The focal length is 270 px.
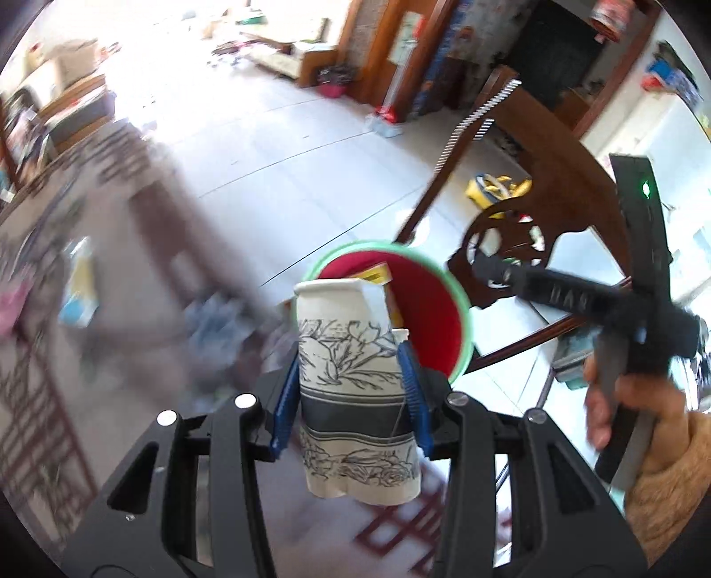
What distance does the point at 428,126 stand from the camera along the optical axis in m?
2.081

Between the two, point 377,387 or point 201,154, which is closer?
point 377,387

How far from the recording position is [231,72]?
1944mm

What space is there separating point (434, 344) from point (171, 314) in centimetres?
38.1

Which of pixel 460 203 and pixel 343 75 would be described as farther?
pixel 343 75

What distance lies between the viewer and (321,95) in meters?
1.933

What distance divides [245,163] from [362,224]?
74.2 cm

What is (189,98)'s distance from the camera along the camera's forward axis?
5.242 ft

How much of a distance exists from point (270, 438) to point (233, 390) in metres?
0.150

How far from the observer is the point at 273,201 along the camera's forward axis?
1.249 metres

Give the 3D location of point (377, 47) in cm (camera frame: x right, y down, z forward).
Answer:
(18.4, -175.7, 151.4)

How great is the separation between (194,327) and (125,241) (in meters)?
0.137

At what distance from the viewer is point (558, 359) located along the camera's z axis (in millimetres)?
1203

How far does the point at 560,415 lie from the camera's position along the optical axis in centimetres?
109.6

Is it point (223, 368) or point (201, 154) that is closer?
point (223, 368)

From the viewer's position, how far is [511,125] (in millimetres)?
333

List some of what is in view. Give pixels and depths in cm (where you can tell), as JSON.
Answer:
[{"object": "patterned table", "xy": [67, 356]}, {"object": "pink wrapper", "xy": [11, 302]}, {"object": "crumpled white paper cup", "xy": [351, 383], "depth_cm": 9.4}]

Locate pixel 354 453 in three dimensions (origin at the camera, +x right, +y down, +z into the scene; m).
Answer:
(0.000, 0.065, 0.088)
